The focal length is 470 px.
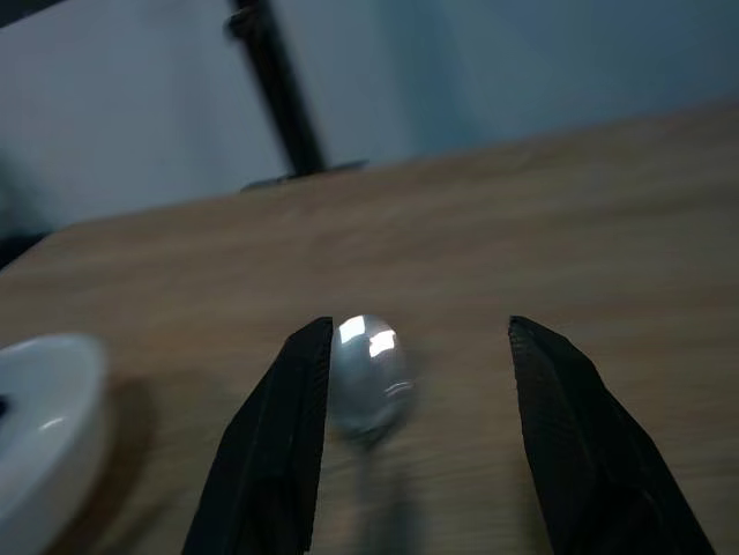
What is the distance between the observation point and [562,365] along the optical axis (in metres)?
0.08

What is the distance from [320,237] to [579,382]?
312 mm

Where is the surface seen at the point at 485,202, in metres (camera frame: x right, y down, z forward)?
(0.085, -0.050, 0.346)

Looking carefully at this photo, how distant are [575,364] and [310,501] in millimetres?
52

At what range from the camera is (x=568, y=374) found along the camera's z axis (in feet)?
0.27

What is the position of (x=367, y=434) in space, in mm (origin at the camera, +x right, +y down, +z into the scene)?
(-1, 72, 203)

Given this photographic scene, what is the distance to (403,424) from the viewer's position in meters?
0.20

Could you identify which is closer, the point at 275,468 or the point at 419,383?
the point at 275,468

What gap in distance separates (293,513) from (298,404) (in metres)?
0.02

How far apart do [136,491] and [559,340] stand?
210 millimetres

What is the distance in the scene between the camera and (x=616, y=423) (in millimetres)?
72

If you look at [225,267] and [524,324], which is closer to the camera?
[524,324]

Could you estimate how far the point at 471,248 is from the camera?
0.987 feet

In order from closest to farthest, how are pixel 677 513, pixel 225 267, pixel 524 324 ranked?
1. pixel 677 513
2. pixel 524 324
3. pixel 225 267

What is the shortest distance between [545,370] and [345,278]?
237 millimetres

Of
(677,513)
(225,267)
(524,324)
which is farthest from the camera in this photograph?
(225,267)

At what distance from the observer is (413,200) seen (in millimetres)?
384

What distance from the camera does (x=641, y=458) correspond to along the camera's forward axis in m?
0.07

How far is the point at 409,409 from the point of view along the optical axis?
207 millimetres

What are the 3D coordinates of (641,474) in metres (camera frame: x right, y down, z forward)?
(0.038, 0.029, 0.065)

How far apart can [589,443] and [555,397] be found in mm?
12

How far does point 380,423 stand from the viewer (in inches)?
8.08
